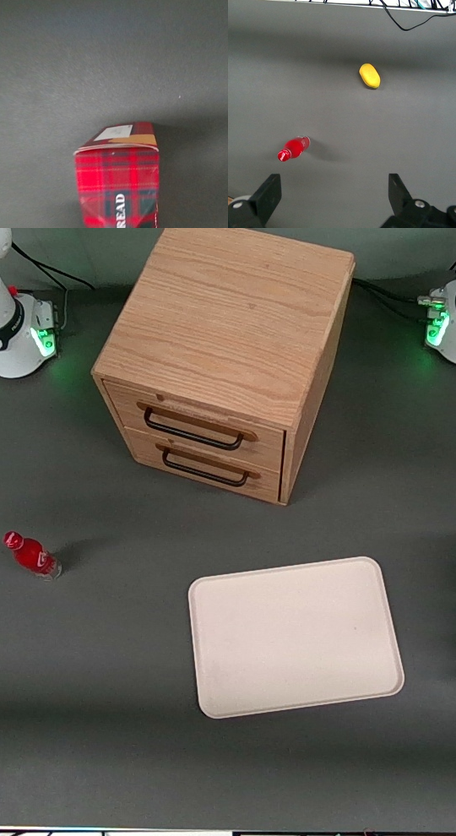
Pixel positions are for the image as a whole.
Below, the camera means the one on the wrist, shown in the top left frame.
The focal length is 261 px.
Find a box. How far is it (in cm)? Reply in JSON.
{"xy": [119, 183], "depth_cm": 13.0}
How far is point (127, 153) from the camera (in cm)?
12.9
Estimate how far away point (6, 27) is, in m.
0.21
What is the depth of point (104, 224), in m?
0.13
